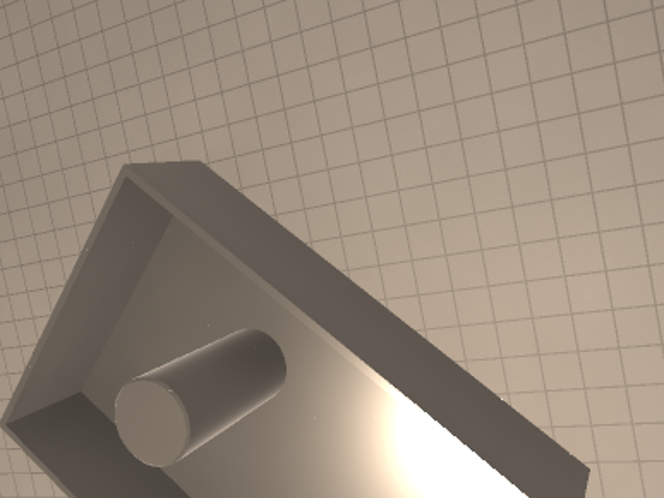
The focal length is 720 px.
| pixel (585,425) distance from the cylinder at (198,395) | 11.5 centimeters |
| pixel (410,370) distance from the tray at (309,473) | 7.1 centimeters |
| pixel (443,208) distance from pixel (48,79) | 16.6 centimeters |
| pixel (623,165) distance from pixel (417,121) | 6.1 centimeters |
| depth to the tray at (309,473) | 25.4 centimeters |
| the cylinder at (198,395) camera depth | 20.5 centimeters |
